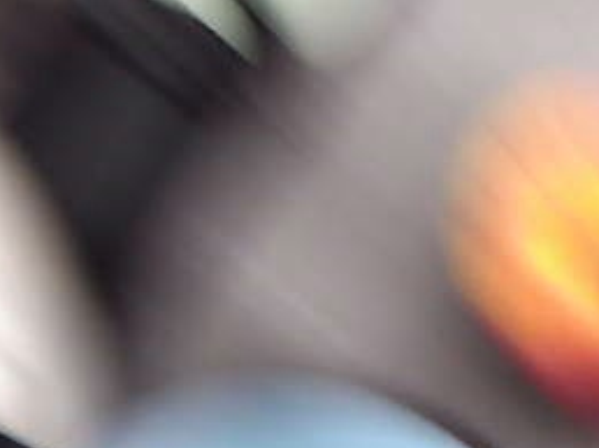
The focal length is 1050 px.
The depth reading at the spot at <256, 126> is 361 millimeters.
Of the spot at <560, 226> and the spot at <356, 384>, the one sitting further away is the spot at <356, 384>.
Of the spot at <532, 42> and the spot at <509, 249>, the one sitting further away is the spot at <532, 42>.
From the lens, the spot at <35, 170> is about 320 millimeters away.
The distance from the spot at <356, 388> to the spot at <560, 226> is 97 millimeters.
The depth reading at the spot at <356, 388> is 318 millimeters.
